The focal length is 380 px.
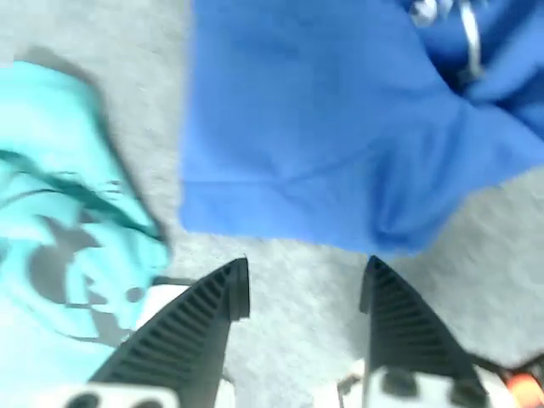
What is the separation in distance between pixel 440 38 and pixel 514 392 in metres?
0.21

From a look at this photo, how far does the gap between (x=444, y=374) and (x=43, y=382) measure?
0.959 feet

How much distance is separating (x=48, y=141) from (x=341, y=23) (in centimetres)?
16.3

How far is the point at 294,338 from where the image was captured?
0.810ft

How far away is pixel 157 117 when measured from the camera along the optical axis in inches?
8.57

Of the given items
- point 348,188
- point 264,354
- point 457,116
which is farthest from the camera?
point 264,354

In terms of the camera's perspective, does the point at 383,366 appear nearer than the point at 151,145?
Yes

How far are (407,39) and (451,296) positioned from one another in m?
0.15

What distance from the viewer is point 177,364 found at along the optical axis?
0.09 meters

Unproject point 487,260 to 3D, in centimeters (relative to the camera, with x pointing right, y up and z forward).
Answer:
(12.6, -3.2, 22.4)

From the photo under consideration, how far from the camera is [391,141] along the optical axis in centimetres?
20.8

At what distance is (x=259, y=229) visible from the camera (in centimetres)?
23.1

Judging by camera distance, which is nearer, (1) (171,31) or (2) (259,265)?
(1) (171,31)

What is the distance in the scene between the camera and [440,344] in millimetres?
88

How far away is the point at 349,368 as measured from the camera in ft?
0.81

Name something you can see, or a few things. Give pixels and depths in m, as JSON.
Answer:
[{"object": "teal shirt", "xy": [42, 119], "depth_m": 0.200}]

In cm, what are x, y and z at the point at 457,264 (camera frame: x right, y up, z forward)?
(11.0, -3.5, 22.6)

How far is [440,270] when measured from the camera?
0.23 m
